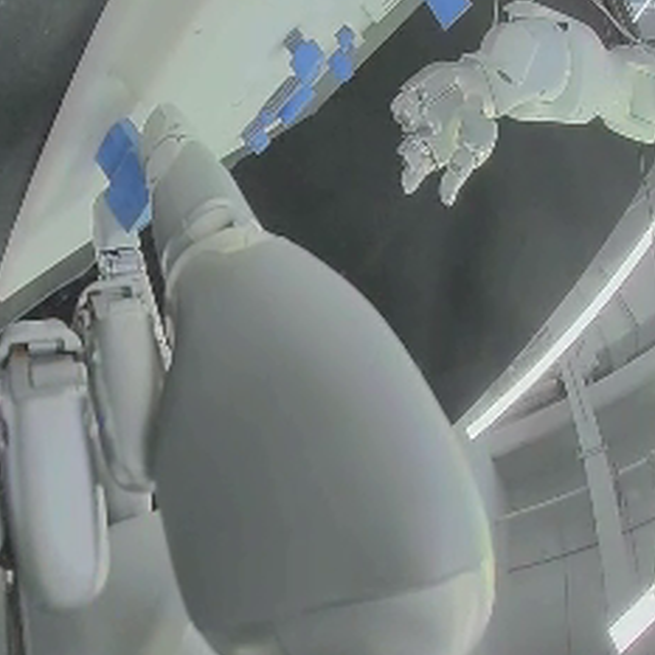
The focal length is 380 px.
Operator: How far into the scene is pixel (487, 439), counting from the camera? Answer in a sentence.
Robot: Looking through the camera, pixel (487, 439) is about 3.14 m away.
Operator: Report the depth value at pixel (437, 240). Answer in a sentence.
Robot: Pixel (437, 240) has a depth from the camera of 1.22 m.
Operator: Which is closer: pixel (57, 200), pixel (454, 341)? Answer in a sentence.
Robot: In the comparison between pixel (57, 200) and pixel (454, 341), the closer to the camera is pixel (57, 200).
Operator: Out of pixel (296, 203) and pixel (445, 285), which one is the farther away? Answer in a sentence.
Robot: Ranking pixel (296, 203) and pixel (445, 285) by depth, the farther comes out as pixel (445, 285).
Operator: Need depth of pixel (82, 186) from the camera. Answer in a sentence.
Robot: Pixel (82, 186) sits 0.11 m from the camera.
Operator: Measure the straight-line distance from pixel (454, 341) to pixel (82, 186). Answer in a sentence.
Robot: The segment joining pixel (454, 341) and pixel (82, 186) has a length of 1.35 m.
